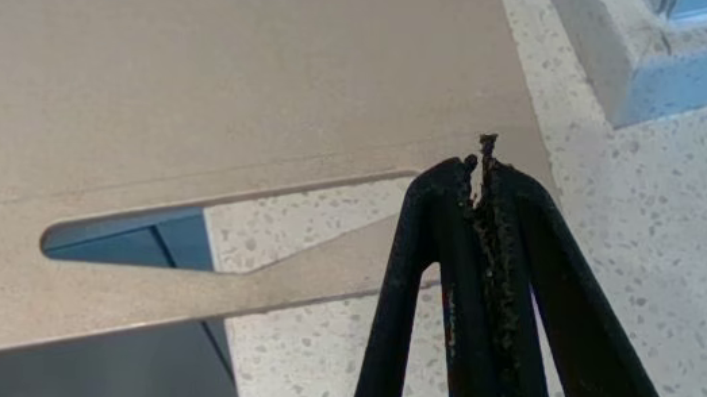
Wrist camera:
From the lens, the surface at (191,272) is about 32.6 centimeters away.
From where the picture was taken, the surface at (14,70) is about 38.0 centimeters away.
The surface at (131,104) has a depth from the camera of 36.7 centimeters.
The z-distance from the camera to the surface at (285,350) is 31.3 centimeters.
The surface at (642,173) and the surface at (285,350) are 15.7 centimeters apart.
From where the picture was taken, the surface at (690,101) is about 35.2 centimeters away.
